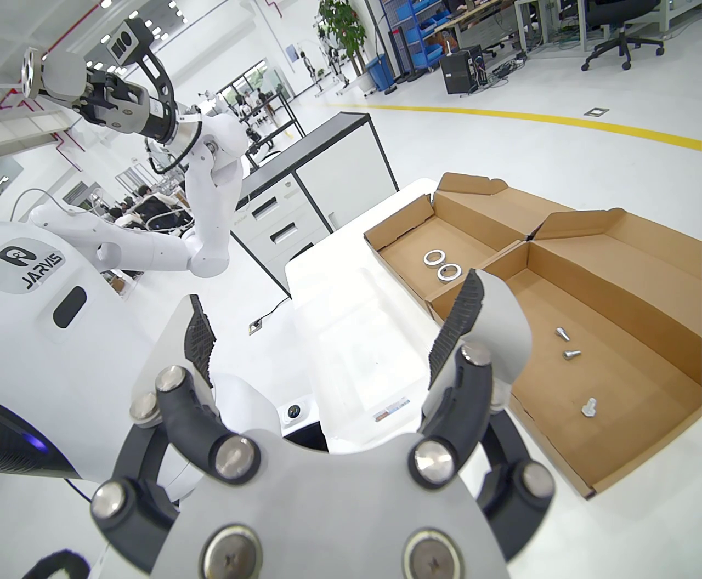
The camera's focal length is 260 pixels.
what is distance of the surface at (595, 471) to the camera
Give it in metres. 0.275 metres.
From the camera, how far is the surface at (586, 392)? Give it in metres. 0.331 metres.
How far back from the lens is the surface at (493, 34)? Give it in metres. 3.156 metres.
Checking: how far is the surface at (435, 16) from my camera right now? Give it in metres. 3.460 metres.
